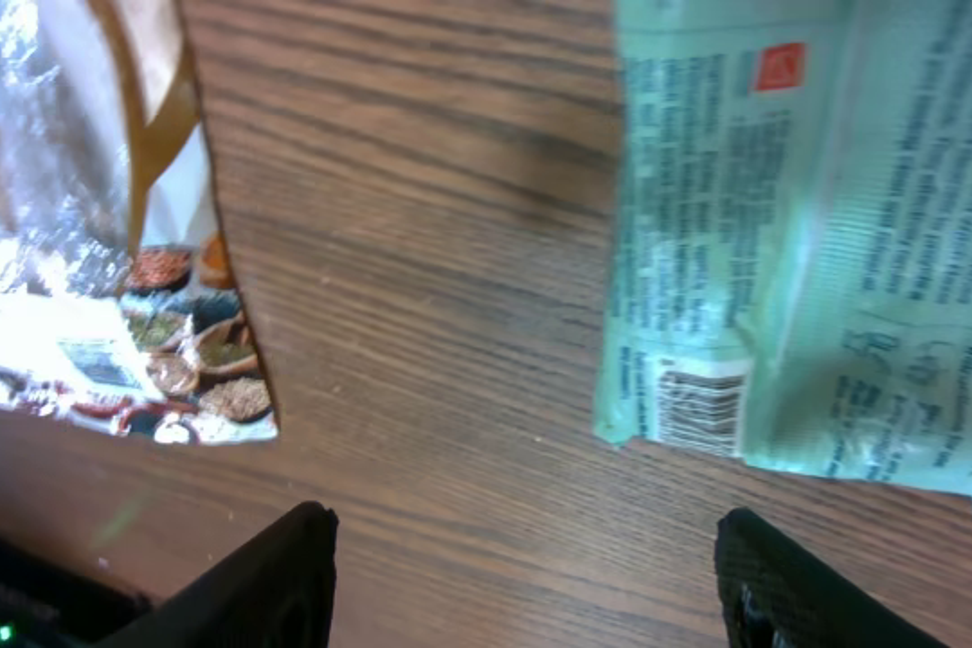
Which way should the end effector shift to line up with the barcode at (699,398), left or right? Answer in a sentence.
Pretty sure it's right.

Determine the lateral and vertical displacement of the end effector required to align it with the soft green plastic snack packet at (863,333) in the gripper frame. Tell me briefly.
Approximately 1.8 inches right and 1.4 inches up.

Looking down the gripper's axis, how far ahead of the tips is the barcode at (699,398)? Tell me briefly.
Estimated 0.4 inches.

